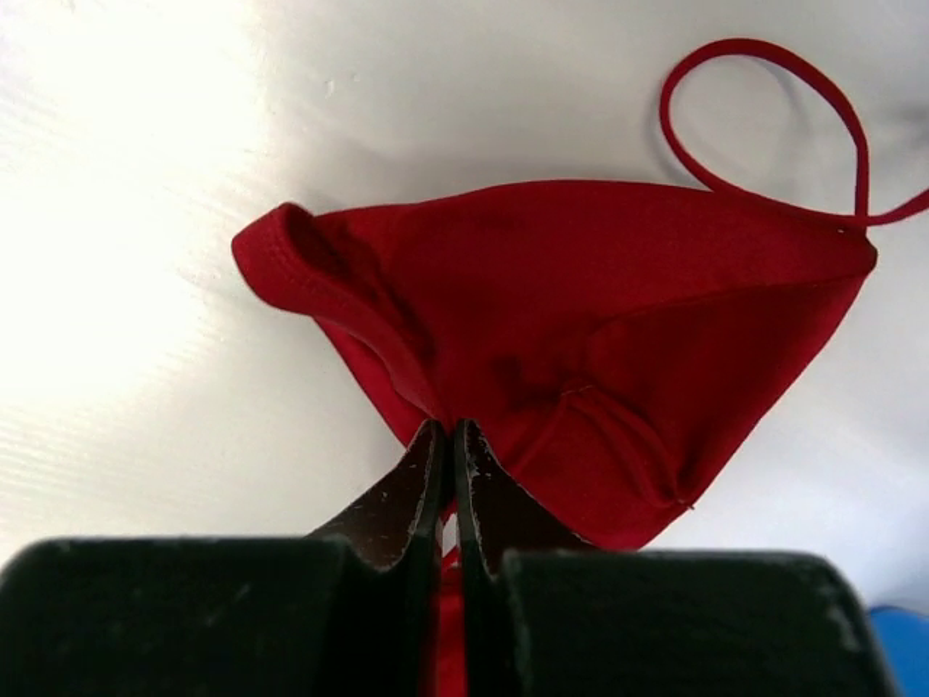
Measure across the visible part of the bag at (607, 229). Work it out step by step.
Real span: about 16.6 cm
Opposite edges: (398, 435), (787, 53)
Span in pixels = sqrt((787 - 398)^2 + (435 - 53)^2) = 545 px
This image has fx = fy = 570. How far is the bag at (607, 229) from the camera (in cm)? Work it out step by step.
Distance = focal length * real span / span in pixels = 570 * 16.6 / 545 = 17.4 cm
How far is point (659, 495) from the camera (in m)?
0.203
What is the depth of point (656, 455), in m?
0.197
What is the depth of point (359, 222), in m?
0.153
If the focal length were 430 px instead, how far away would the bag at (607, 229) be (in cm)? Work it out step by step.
Distance = focal length * real span / span in pixels = 430 * 16.6 / 545 = 13.1 cm
